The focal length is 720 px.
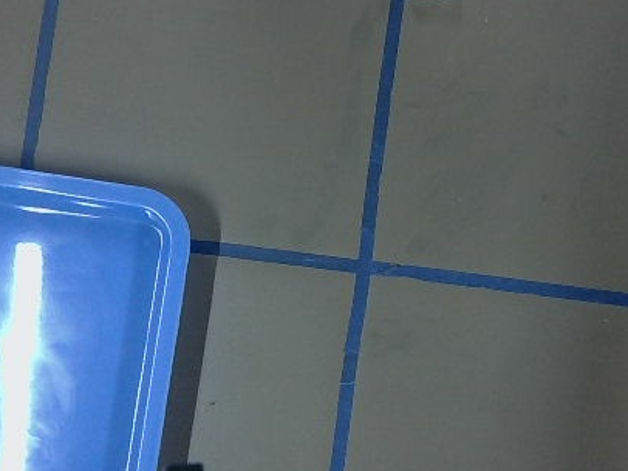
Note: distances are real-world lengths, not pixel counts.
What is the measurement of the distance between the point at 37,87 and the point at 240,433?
28.5cm

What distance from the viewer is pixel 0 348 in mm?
525

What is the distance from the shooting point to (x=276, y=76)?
0.517 m

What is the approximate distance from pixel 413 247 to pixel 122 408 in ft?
0.772

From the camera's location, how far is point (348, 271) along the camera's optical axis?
51.6 cm

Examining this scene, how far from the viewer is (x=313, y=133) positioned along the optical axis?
0.516 meters

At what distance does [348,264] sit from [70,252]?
197mm

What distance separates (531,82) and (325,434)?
29.4 centimetres

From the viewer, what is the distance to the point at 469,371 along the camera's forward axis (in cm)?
51.4

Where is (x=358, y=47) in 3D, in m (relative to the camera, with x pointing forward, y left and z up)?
(0.514, -0.032, 0.136)

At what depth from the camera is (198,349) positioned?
521 millimetres

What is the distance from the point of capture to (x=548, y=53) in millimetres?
509

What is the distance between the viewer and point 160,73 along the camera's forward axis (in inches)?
20.49

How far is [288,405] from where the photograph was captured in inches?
20.44

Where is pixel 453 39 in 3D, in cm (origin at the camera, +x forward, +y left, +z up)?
(51.1, -10.1, 14.2)

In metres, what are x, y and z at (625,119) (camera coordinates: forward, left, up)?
(0.507, -0.227, 0.084)

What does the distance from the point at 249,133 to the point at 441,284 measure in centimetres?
17.5

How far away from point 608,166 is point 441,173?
0.401 ft
